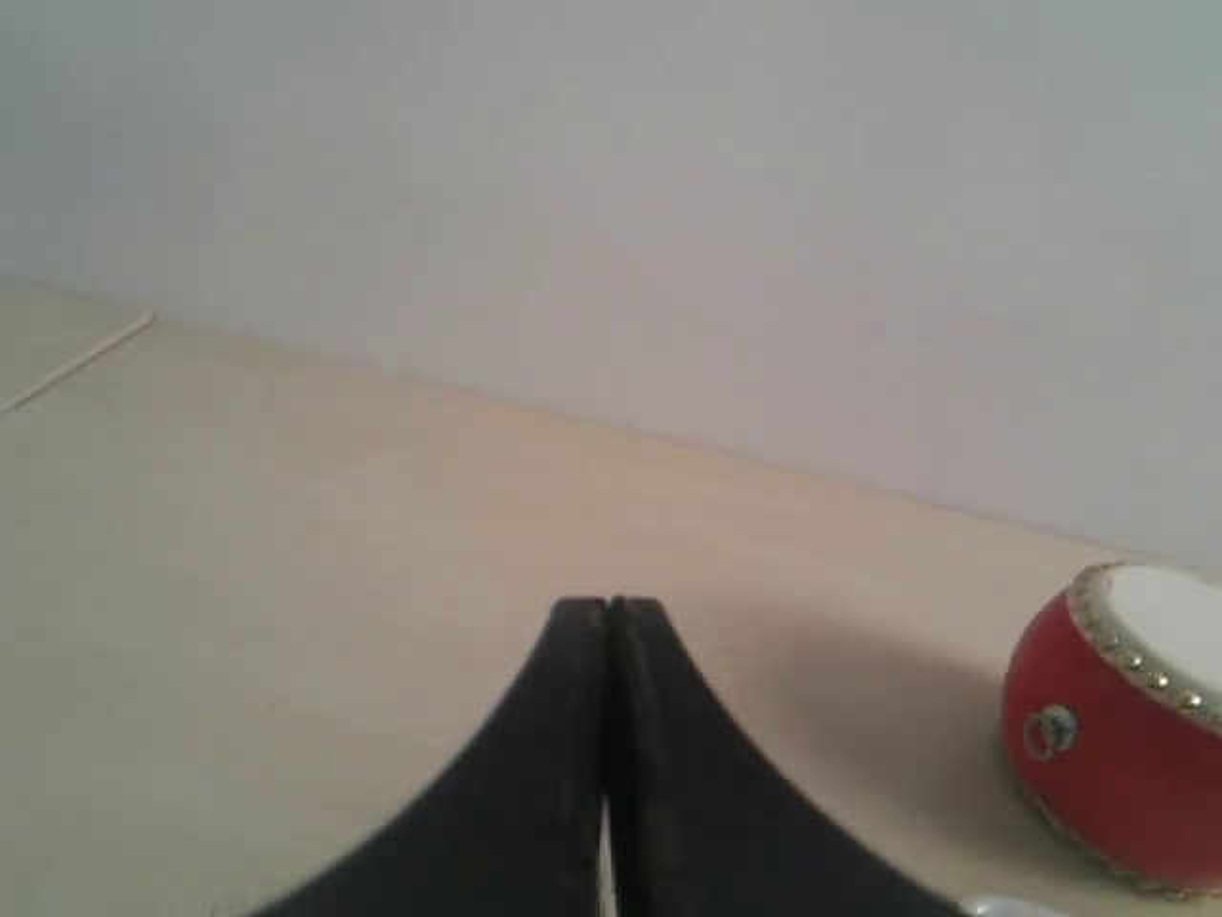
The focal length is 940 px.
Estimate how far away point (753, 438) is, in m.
0.74
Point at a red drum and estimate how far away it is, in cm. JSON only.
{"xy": [1114, 679], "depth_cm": 41.7}
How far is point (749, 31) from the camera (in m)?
0.61
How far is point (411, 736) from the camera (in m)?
0.42
